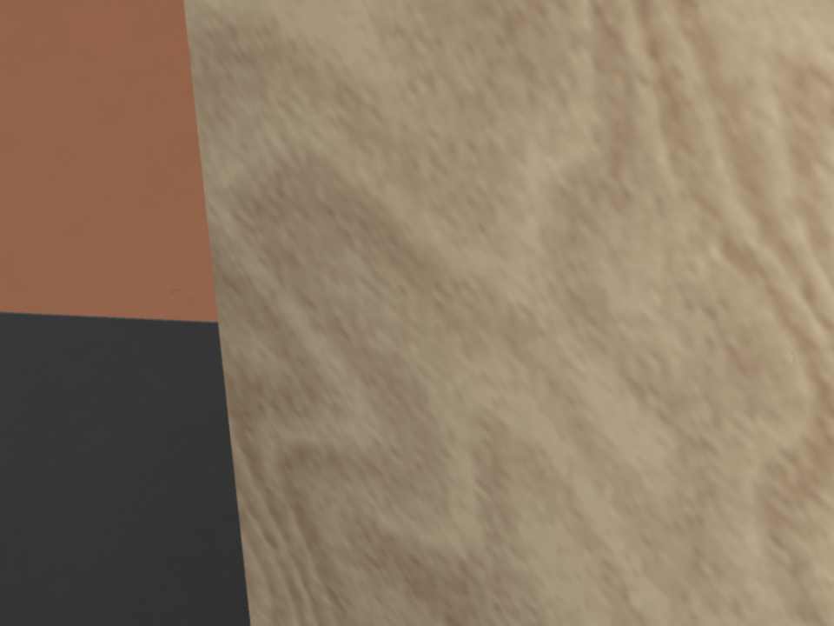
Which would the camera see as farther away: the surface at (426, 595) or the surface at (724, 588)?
The surface at (426, 595).
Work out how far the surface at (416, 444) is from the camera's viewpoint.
0.587 metres.
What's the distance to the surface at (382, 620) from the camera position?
0.640 metres.
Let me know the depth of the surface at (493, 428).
0.562 metres.
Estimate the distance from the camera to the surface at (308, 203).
0.568 metres.
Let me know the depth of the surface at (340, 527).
0.631 metres.
